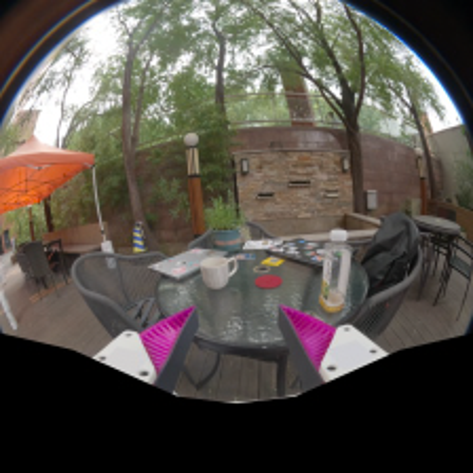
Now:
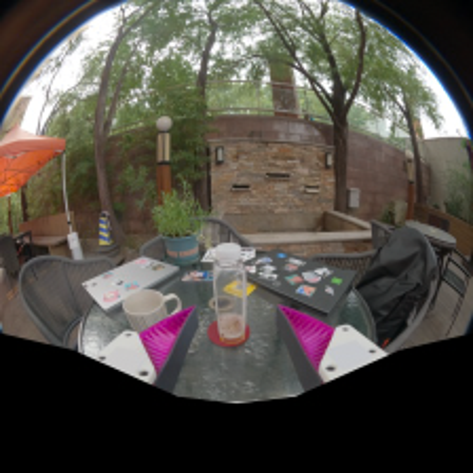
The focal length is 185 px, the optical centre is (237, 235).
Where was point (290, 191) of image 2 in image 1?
[311, 196]
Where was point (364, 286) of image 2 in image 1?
[367, 261]
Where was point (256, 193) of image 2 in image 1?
[280, 200]
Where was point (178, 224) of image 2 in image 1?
[225, 221]
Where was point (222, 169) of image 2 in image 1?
[248, 180]
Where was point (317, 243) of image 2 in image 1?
hidden
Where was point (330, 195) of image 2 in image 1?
[349, 198]
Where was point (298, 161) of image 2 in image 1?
[317, 167]
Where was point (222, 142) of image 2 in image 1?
[246, 154]
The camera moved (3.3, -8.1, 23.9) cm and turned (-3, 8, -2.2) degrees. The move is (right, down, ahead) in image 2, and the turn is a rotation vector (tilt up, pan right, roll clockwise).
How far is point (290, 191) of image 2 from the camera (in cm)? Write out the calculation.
Match in image 1: (311, 196)
Lens distortion: too large to triangulate
Depth by eye: about 316.2 cm
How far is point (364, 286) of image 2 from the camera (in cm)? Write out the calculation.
Match in image 1: (367, 261)
Lens distortion: too large to triangulate
Depth by eye: about 53.2 cm
